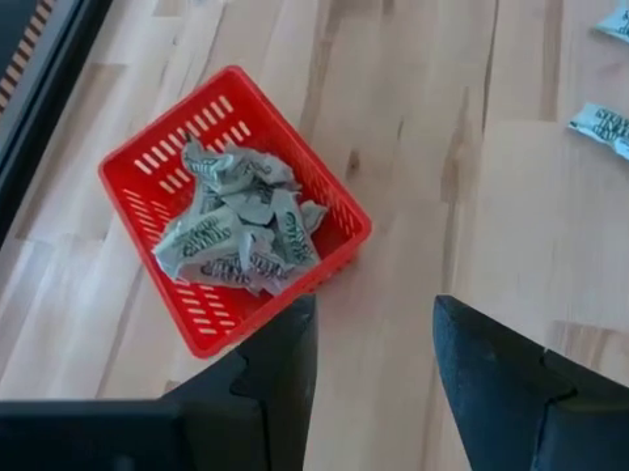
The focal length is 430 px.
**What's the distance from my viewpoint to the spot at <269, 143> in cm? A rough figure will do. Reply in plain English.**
Approximately 31 centimeters.

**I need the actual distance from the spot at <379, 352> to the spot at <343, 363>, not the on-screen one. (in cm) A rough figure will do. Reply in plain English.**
About 2 centimeters, straight-line.

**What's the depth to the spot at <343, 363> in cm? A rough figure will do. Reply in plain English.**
The depth is 25 centimeters.

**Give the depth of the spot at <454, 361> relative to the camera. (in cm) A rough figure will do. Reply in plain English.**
Maybe 9 centimeters.

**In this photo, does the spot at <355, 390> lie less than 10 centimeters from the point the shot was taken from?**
No.

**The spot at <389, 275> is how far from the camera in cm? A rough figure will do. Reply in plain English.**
Depth: 26 centimeters.

